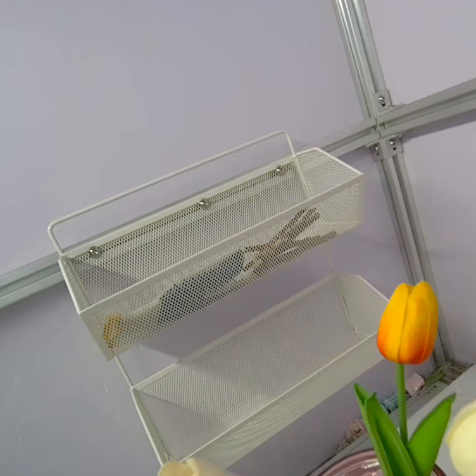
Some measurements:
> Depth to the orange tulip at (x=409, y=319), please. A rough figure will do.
9 inches.
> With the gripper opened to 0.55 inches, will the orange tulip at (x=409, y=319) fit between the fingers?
No.
